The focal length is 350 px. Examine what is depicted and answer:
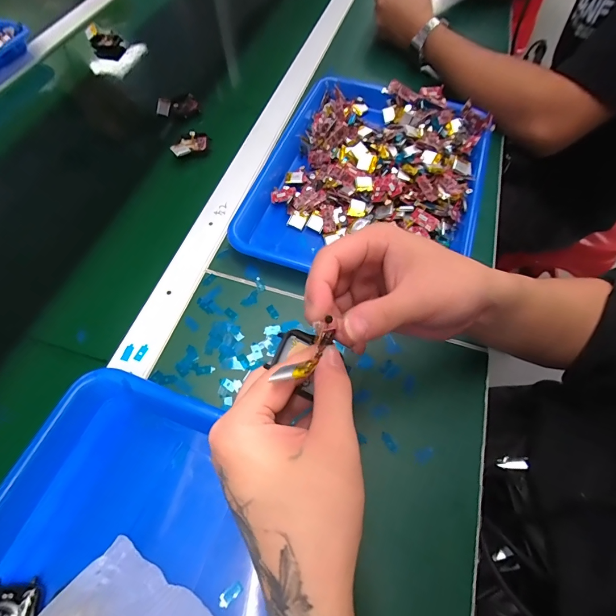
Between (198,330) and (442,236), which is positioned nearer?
(198,330)

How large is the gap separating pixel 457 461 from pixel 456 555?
6.8cm

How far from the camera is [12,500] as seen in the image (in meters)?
0.260

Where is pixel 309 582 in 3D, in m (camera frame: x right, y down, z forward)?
(0.001, 0.112, 0.143)

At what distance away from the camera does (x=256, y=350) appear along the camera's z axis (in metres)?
0.337

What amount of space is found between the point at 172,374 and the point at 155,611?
168 millimetres

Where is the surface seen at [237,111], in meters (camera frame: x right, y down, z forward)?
(-0.246, -0.686, 1.221)

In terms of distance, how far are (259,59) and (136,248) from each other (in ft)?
2.506

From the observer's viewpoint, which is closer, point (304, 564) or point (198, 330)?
point (304, 564)

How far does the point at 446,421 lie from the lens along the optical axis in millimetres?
314

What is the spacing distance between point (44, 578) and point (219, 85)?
4.600 ft

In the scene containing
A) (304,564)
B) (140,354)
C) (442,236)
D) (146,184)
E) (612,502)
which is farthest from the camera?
(146,184)

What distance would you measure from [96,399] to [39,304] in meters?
0.513

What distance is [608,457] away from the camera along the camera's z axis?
0.272 m

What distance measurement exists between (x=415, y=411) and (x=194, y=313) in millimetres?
232

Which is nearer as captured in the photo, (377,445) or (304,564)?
(304,564)

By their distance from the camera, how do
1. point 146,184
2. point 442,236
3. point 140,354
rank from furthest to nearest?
point 146,184, point 442,236, point 140,354

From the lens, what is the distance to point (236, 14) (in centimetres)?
103.4

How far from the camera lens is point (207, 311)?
35.5 cm

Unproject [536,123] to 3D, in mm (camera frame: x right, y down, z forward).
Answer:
(296, -239, 454)

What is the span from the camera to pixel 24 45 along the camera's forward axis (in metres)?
0.551

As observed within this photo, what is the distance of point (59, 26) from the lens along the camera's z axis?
0.603m

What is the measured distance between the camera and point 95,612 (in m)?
0.215
